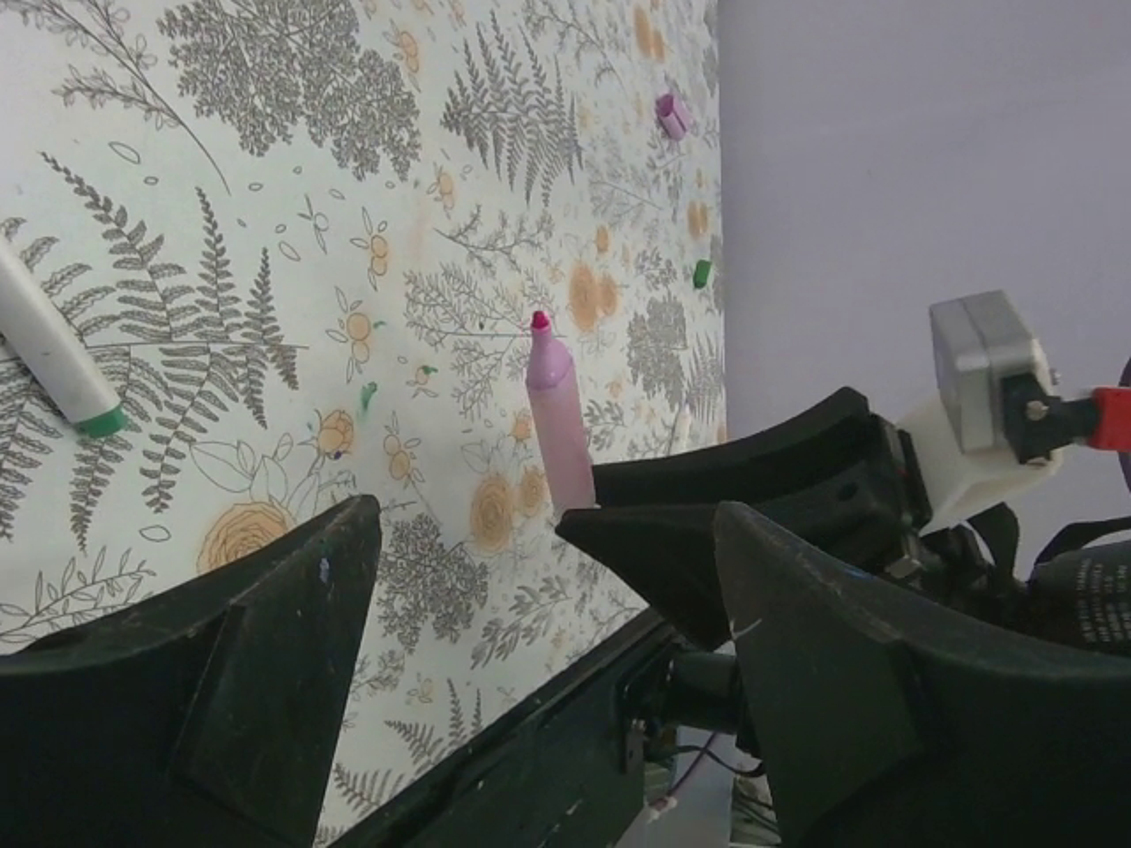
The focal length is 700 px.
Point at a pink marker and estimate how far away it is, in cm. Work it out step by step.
Pixel: (552, 375)
Edge pixels: (532, 416), (580, 407)
Span in the image = sqrt((580 - 532)**2 + (416 - 407)**2) = 49 px
Physical span ~ 1.8 cm
Depth = focal length * physical span / span in the image = 700 * 1.8 / 49 = 25.7 cm
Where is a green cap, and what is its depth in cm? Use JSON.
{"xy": [103, 424], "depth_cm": 18.0}
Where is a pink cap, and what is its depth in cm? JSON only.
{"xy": [674, 115], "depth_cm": 59.4}
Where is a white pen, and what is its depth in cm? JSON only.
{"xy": [37, 331], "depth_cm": 16.7}
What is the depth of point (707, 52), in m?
0.738
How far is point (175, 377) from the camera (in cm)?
20.6
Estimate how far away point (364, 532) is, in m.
0.139
